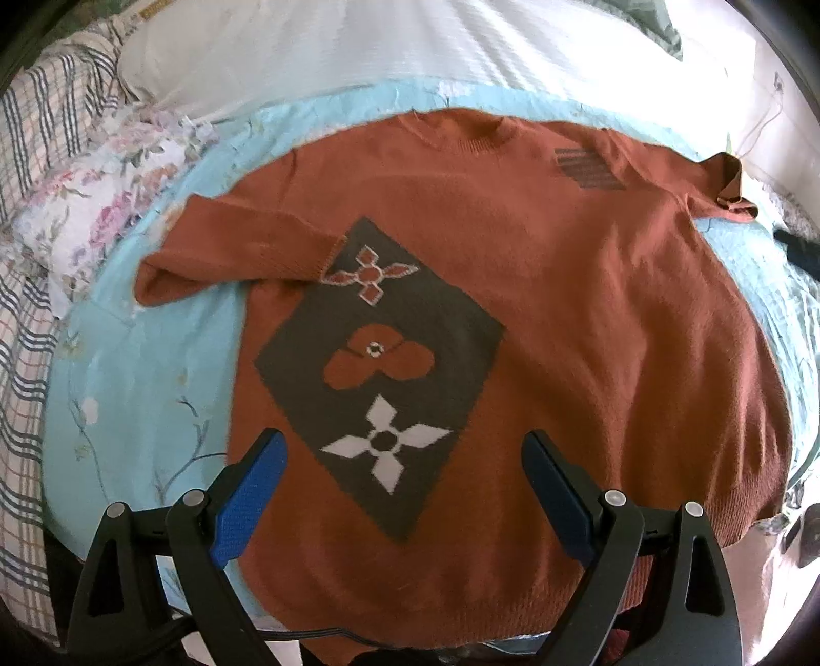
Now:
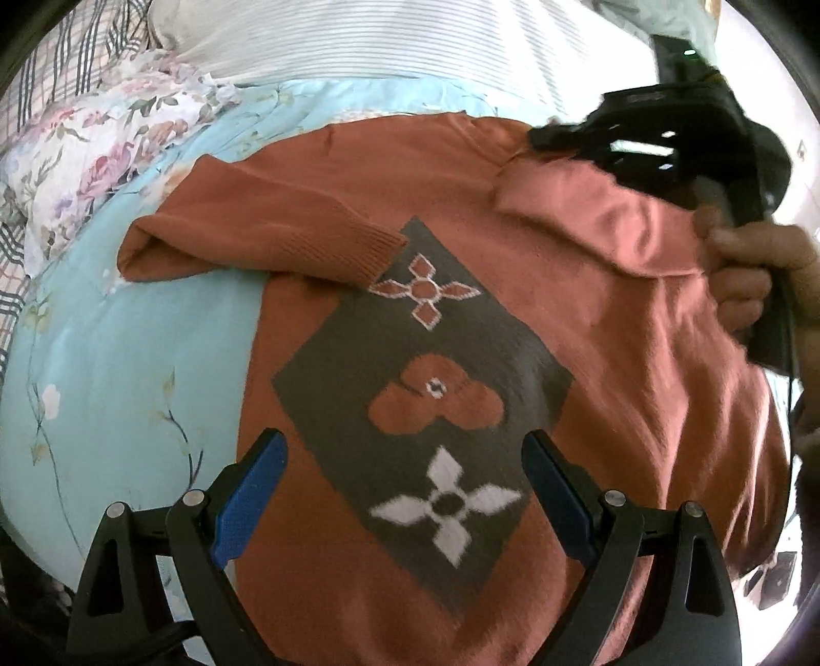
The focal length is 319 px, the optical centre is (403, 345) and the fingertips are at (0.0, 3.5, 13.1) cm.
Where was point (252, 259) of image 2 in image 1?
[235, 273]
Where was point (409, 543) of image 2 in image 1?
[352, 473]
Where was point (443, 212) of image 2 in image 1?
[389, 207]
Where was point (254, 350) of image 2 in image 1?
[243, 342]
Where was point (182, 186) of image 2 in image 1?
[178, 223]
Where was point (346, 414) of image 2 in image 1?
[307, 378]
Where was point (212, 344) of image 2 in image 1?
[214, 343]
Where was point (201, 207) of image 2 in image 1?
[193, 239]
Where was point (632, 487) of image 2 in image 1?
[575, 431]
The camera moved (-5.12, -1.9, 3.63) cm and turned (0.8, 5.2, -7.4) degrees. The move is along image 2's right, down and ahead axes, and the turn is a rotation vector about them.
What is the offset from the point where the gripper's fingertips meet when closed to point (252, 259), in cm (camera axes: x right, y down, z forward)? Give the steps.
Same point in image 1: (235, 273)
Lens distortion: too large to triangulate
Estimated depth ≈ 17.3 cm
Right of the camera ≈ -9.2 cm
Down from the camera ≈ -5.2 cm
From the fingertips = (right, down, depth) - fingertips = (-9.2, -5.2, 17.3) - (0.0, 3.5, 13.1) = (-9.2, -8.7, 4.2) cm
Would closing now pinch that exact spot? no
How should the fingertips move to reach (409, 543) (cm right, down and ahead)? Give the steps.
Same point in image 1: (352, 473)
Lens distortion: noticeable, but triangulation still works here
Corrected for the turn = (352, 473) rotated by (-0.8, -5.2, 7.4) degrees = (305, 471)
Shift in x = 305 - 409 = -104 px
Pixels from centre = 305 - 403 = -98 px
Depth = (focal length × move right - pixels from centre × move ahead) / shift = (319 × (-5.12) - (-98) × 3.63) / (-104) = (-1633.28 - (-355.74)) / (-104) = -1277.54 / (-104) = 12.3 cm
Right of the camera ≈ 0.3 cm
Down from the camera ≈ 8.9 cm
From the fingertips = (right, down, depth) - fingertips = (0.3, 8.9, 12.3) - (0.0, 3.5, 13.1) = (0.3, 5.4, -0.8) cm
Would closing now pinch that exact spot? no
